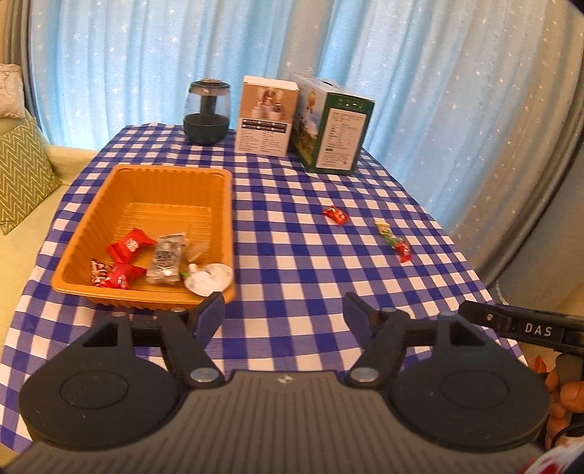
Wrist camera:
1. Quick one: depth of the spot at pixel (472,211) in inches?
around 43.8 inches
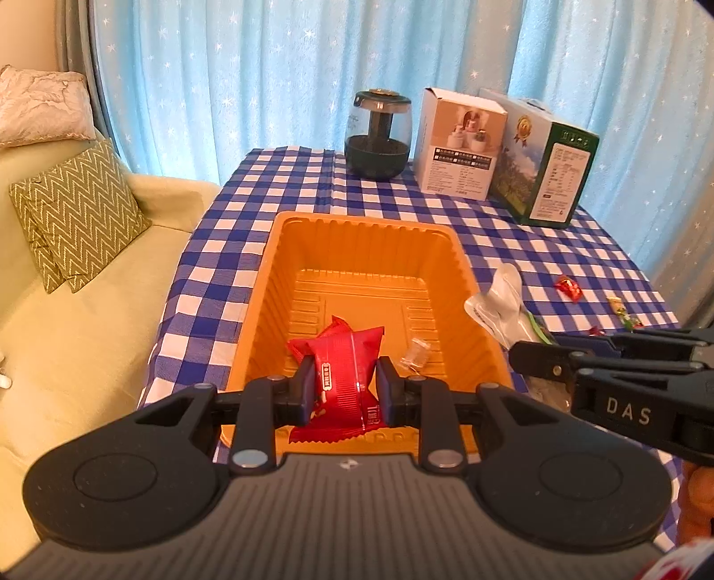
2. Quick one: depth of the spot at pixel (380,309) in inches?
around 14.6 inches
